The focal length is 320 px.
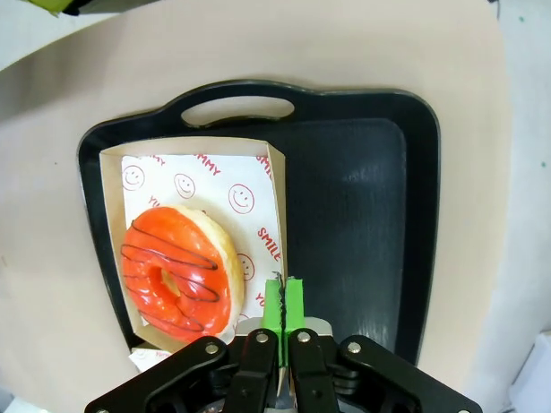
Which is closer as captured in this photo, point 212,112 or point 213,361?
point 213,361

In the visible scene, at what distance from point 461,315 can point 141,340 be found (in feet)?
1.065

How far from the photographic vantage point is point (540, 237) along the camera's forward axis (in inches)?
43.12

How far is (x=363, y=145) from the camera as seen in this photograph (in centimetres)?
23.7

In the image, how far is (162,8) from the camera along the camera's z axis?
8.92 inches

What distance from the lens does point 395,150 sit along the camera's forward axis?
0.234m

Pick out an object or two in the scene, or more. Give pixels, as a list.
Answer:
- red-glazed donut (179, 271)
- paper-lined box (260, 205)

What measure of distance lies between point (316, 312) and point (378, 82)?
20.1cm

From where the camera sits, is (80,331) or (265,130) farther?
(80,331)

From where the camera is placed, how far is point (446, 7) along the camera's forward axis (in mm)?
199

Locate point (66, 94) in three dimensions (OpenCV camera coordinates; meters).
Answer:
(-0.202, -0.109, 0.256)

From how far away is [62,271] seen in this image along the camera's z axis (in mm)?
315

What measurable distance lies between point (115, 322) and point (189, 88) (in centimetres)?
26.8

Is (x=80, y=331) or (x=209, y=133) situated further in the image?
(x=80, y=331)

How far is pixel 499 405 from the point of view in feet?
4.617

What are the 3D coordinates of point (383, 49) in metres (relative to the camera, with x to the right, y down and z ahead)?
(0.081, -0.119, 0.217)

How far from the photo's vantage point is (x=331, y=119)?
234 mm

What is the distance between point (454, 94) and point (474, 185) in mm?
77
